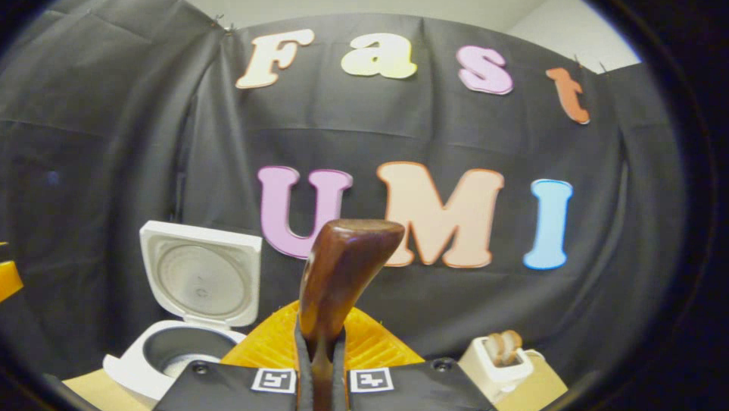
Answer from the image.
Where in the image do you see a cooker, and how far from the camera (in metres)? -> (169, 356), 0.258 metres
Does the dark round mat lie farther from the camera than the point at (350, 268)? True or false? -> Not in frame.
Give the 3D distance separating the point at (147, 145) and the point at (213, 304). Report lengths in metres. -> 0.589
